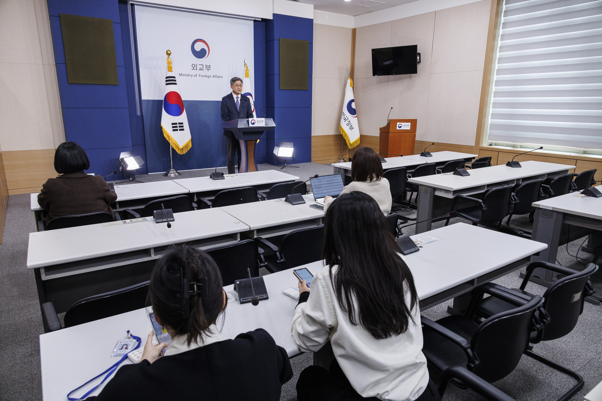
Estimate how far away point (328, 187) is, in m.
3.186
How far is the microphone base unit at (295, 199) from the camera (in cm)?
316.0
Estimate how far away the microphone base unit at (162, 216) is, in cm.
261.3
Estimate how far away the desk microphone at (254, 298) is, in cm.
152.2
